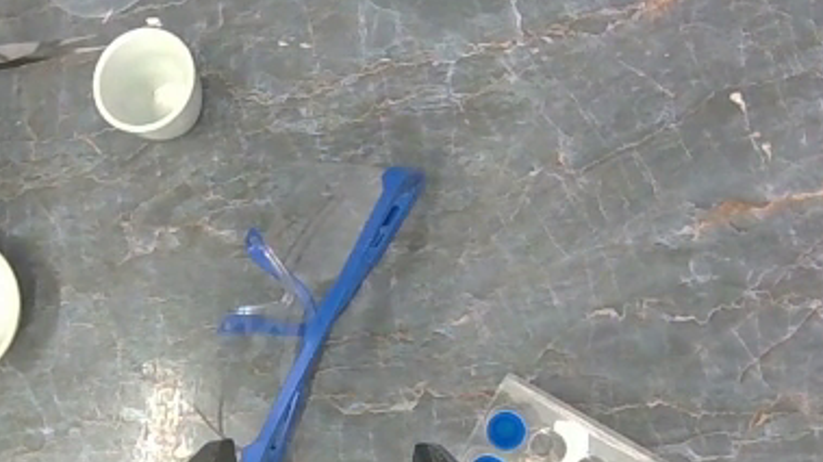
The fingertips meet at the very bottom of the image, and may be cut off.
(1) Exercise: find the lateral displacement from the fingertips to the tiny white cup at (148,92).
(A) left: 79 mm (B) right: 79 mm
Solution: A
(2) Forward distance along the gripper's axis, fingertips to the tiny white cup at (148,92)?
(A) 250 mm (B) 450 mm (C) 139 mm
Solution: A
